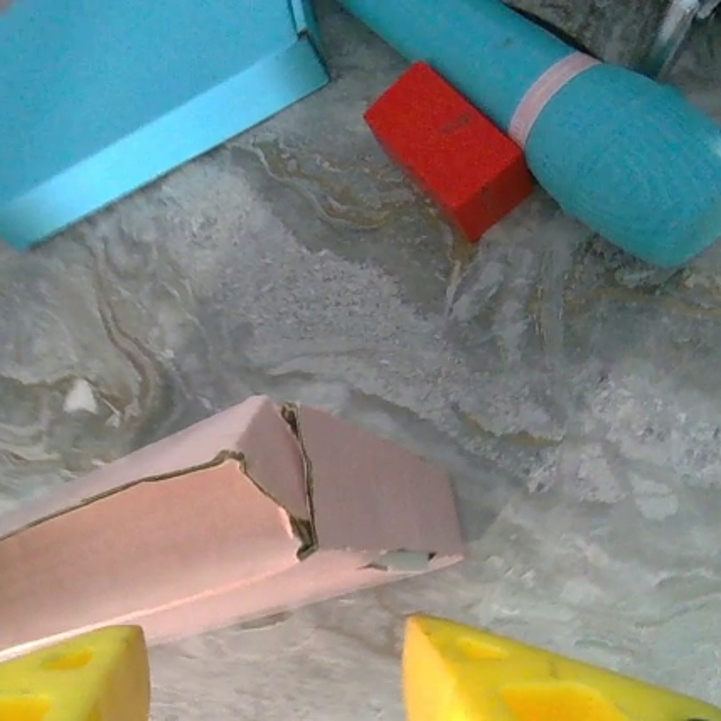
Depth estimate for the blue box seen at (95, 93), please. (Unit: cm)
The depth is 32.8 cm.

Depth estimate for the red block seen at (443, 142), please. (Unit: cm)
The depth is 23.6 cm.

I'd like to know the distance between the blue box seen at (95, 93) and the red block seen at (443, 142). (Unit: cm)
About 18.7 cm.

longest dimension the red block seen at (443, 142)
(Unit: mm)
It's about 65 mm long.

